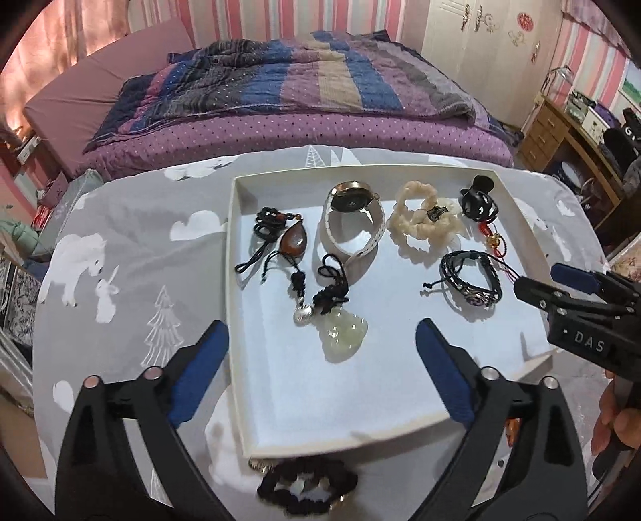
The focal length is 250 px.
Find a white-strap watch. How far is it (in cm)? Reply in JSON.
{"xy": [352, 196], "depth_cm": 21.9}
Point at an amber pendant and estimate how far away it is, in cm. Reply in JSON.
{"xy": [295, 239], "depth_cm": 21.7}
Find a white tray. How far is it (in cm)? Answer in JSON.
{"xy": [299, 404], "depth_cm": 16.1}
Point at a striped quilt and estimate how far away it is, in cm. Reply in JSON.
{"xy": [323, 71], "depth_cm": 98.9}
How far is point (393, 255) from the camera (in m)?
0.226
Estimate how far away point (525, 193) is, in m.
0.294
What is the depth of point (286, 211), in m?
0.248
